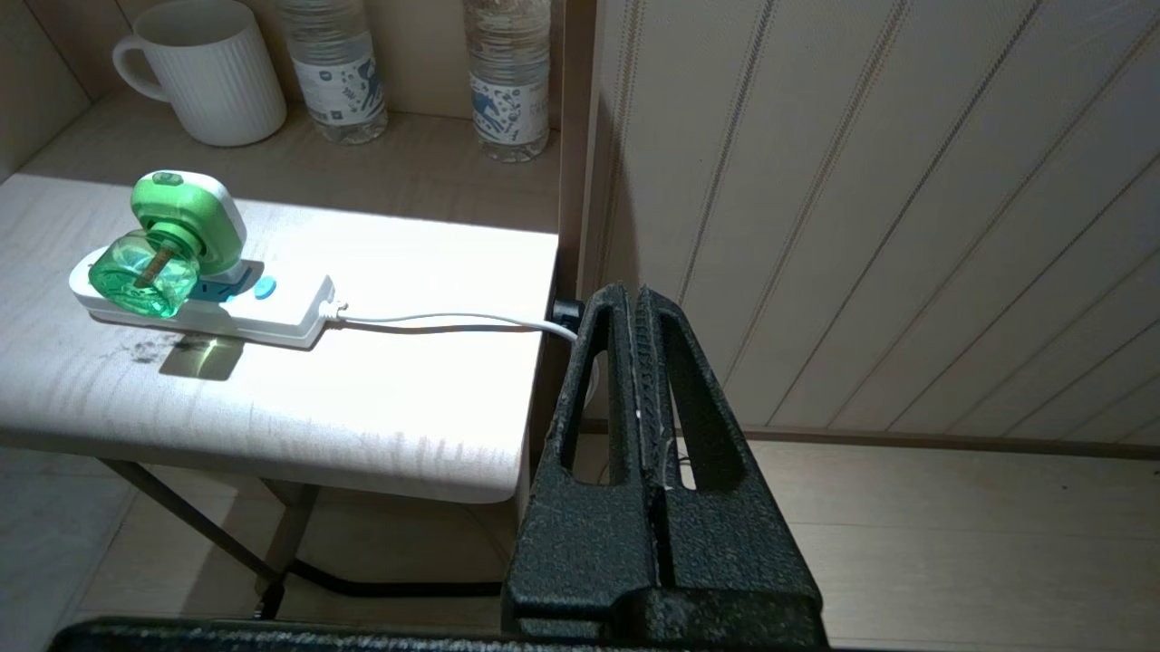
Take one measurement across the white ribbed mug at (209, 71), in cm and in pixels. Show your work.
Physical span ≈ 11.5 cm
Opposite edges: (145, 95), (266, 51)
Span in the image = √((266 - 145)² + (95 - 51)²) = 129 px
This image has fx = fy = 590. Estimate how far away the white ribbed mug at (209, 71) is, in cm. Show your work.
Distance from the camera = focal length · physical span / span in the image = 590 · 11.5 / 129 = 52.6 cm
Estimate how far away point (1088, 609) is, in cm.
94.0
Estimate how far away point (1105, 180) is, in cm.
62.5
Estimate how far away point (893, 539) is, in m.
1.028
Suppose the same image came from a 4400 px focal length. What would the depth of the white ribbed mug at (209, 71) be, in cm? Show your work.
Distance from the camera = focal length · physical span / span in the image = 4400 · 11.5 / 129 = 392.2 cm
